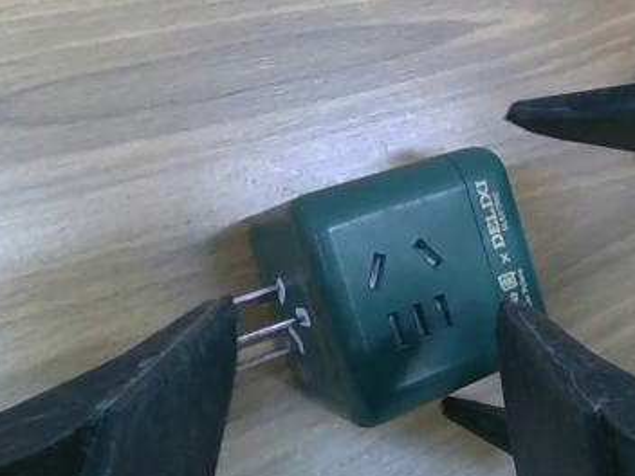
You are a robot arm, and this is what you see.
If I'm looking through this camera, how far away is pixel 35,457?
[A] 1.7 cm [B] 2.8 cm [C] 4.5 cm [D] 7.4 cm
[D]
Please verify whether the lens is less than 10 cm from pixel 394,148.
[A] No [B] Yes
[A]
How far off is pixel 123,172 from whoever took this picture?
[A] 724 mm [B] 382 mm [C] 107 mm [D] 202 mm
[D]
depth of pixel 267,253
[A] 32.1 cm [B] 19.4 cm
[B]
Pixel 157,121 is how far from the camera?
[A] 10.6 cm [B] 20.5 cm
[B]
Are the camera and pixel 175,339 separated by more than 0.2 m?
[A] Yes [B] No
[B]
